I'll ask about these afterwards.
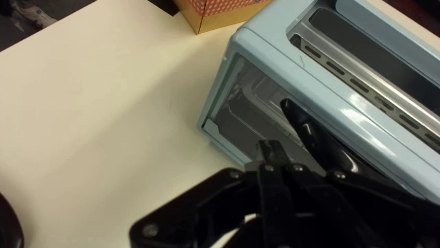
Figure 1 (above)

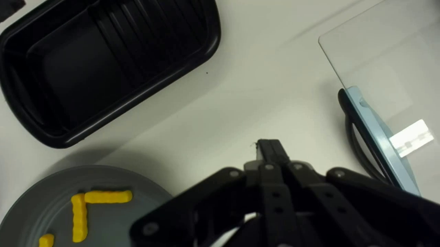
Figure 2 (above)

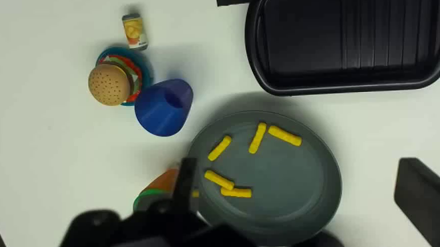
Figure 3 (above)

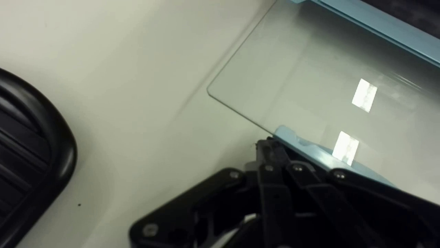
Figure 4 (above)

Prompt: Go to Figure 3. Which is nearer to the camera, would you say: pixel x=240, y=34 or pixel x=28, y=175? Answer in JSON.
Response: {"result": "pixel x=240, y=34"}

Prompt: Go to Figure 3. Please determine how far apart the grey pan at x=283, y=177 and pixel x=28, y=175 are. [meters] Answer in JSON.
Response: {"result_m": 0.524}

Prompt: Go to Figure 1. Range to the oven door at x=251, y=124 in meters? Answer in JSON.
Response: {"result_m": 0.327}

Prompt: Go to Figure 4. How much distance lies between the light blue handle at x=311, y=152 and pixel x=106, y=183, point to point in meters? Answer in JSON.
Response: {"result_m": 0.146}

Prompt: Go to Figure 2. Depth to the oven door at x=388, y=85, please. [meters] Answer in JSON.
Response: {"result_m": 0.264}

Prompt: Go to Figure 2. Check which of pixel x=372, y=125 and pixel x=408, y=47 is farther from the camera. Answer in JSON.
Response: {"result": "pixel x=408, y=47"}

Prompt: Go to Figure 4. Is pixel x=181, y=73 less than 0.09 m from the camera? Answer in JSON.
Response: {"result": false}

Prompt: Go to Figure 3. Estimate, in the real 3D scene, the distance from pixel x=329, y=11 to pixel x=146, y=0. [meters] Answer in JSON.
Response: {"result_m": 0.265}

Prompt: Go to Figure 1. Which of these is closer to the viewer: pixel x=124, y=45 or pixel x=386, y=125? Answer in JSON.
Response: {"result": "pixel x=386, y=125"}

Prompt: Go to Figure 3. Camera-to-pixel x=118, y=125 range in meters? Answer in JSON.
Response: {"result_m": 0.651}

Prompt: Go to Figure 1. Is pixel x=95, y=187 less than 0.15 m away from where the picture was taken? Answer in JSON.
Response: {"result": false}

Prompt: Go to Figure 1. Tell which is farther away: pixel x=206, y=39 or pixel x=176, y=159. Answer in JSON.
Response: {"result": "pixel x=206, y=39"}

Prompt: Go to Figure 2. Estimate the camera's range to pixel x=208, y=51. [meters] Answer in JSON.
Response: {"result_m": 0.255}

